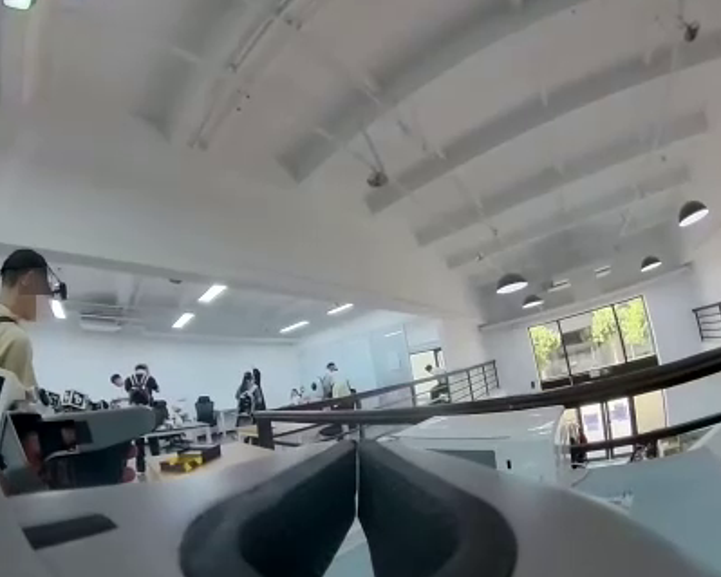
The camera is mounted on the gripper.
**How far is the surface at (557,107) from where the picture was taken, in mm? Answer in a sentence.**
The surface at (557,107) has a depth from the camera of 2599 mm.

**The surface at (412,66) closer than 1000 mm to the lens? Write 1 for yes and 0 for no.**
0

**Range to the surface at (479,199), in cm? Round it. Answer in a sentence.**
The z-distance from the camera to the surface at (479,199) is 452 cm.

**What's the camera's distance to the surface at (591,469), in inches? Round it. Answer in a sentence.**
The range from the camera to the surface at (591,469) is 25 in.

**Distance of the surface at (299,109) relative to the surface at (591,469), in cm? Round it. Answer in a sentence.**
Taking depth into account, the surface at (591,469) and the surface at (299,109) are 331 cm apart.

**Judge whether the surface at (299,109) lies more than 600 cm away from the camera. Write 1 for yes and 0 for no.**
0

